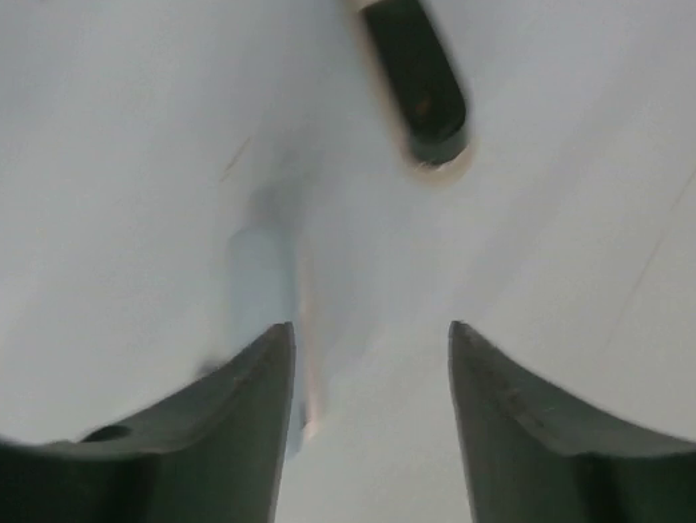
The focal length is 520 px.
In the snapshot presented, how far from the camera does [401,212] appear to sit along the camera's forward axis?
260mm

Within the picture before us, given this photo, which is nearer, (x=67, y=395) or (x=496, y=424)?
(x=496, y=424)

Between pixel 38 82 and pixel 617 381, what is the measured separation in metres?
0.343

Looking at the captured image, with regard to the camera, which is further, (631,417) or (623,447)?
(631,417)

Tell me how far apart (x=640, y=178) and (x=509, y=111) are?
0.069m

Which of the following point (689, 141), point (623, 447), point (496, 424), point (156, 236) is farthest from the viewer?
point (156, 236)

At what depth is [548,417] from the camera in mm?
78

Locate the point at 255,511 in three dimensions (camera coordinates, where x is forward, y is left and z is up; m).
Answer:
(0.101, 0.018, -0.049)

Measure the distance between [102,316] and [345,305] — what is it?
0.447 ft

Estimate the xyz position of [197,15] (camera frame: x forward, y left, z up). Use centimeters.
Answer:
(28.0, 7.9, 12.9)

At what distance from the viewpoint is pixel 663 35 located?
23.7cm

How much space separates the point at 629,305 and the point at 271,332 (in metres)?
0.187

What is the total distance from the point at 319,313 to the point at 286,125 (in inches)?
3.85

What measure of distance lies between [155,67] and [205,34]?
3.2 cm

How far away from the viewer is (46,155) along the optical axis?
29.7 centimetres

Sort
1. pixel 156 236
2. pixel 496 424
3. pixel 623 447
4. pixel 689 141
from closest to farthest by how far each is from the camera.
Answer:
pixel 623 447, pixel 496 424, pixel 689 141, pixel 156 236

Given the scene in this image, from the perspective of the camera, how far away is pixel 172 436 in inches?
2.79

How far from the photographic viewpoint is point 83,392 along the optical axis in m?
0.294

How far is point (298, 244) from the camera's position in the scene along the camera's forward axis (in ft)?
0.885

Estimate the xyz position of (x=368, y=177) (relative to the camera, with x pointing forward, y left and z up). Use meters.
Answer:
(0.263, -0.010, 0.042)

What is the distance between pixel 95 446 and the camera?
6.3 cm

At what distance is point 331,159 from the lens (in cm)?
26.6

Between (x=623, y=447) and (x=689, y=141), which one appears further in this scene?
(x=689, y=141)
